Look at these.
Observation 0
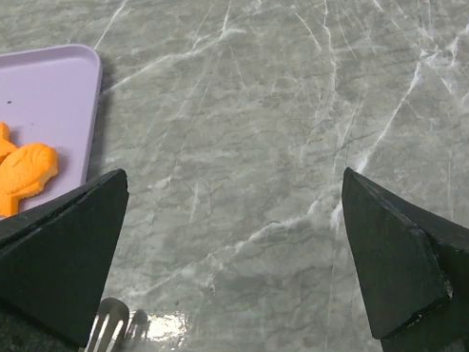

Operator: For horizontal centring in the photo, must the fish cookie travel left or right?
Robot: right
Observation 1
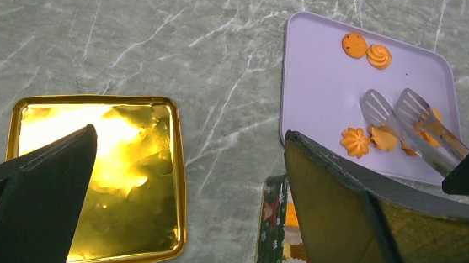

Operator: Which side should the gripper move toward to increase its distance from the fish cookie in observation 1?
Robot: left
